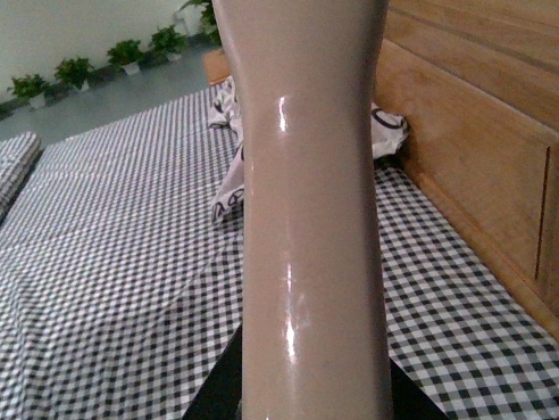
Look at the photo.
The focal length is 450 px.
Query: Tell me the distance from the viewpoint to the beige brush handle at (310, 180). Measure in mm. Answer in a sentence.
Result: The scene depth at the beige brush handle at (310, 180) is 77 mm.
Query: Find the distance between the surface at (491, 158) and the camera. Measure in mm. Answer in a sentence.
Result: The scene depth at the surface at (491, 158) is 555 mm.
Query: Less than 300 mm between the lens and the surface at (490, 297)? (yes/no)
Result: No.
Query: Judge whether the surface at (110, 183) lies more than 2400 mm away from the camera. (yes/no)
Result: No.
Query: Measured from the camera, is the surface at (480, 247) farther than the surface at (184, 204)? (yes/no)
Result: No.
Query: Tell me how far into the scene the surface at (68, 418) sits, measured from the camera. Measure in mm. Answer in a sentence.
Result: The scene depth at the surface at (68, 418) is 601 mm.
Query: Please determine how far apart the beige brush handle at (310, 180) and the surface at (491, 158) are. Measure in mm. Answer in a sentence.
Result: The segment joining the beige brush handle at (310, 180) and the surface at (491, 158) has a length of 541 mm.
